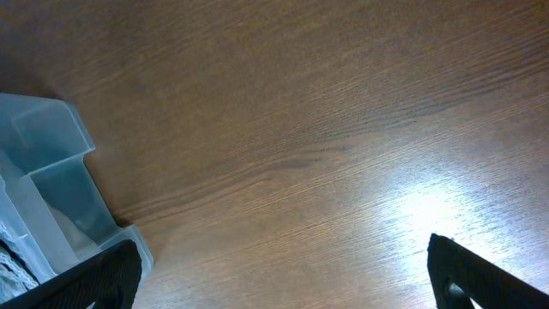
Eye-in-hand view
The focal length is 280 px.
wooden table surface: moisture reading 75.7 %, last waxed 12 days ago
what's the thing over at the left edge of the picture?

a translucent pale-blue plastic bin

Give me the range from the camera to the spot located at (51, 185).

Roughly 11.0 inches.

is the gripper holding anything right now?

no, nothing

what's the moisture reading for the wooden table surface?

the wooden table surface has a moisture reading of 75.7 %.

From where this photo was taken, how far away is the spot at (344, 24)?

11.4 inches.

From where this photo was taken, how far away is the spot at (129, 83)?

That's 12.4 inches.

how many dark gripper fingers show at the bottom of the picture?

two

